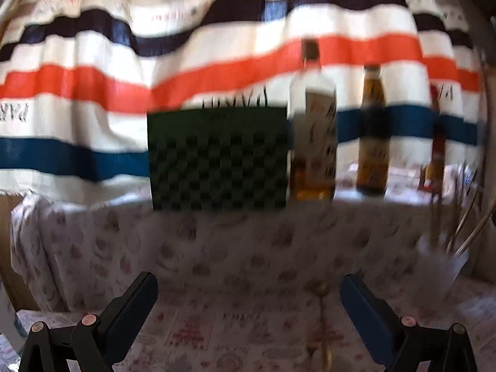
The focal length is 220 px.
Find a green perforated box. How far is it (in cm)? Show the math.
Location: (218, 157)
Edge pixels: (217, 106), (221, 210)
Span in pixels = √((221 − 217)² + (210 − 106)²) = 104 px
Physical span ≈ 12.6 cm
Distance = focal length × physical span ÷ span in pixels = 220 × 12.6 ÷ 104 = 26.7 cm
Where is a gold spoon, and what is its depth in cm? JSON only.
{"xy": [322, 322], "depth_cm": 25.0}
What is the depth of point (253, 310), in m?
0.285
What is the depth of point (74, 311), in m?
0.277
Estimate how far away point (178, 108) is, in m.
0.228
